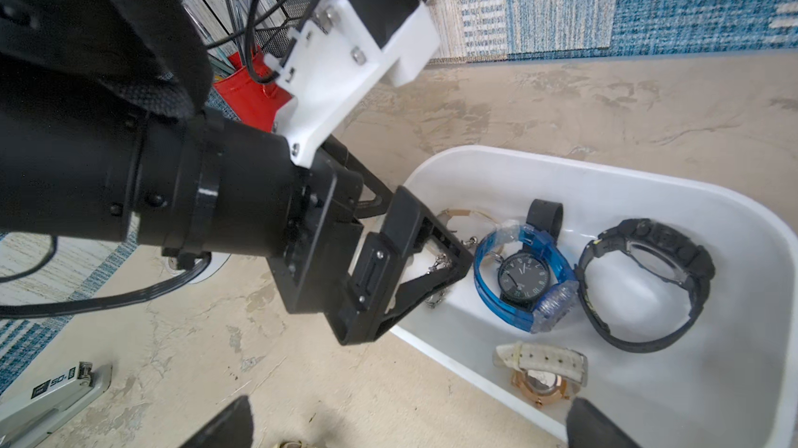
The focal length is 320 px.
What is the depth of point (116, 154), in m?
0.10
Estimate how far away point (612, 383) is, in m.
0.21
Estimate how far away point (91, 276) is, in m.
0.55
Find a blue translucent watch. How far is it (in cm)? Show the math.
Pixel: (534, 320)
Edges: (485, 237), (563, 315)
Apparent span = sqrt((563 - 485)^2 + (315 - 237)^2) = 110 px
Physical span ≈ 7.8 cm
Distance from the camera = focal length * physical span / apparent span = 320 * 7.8 / 110 = 22.7 cm
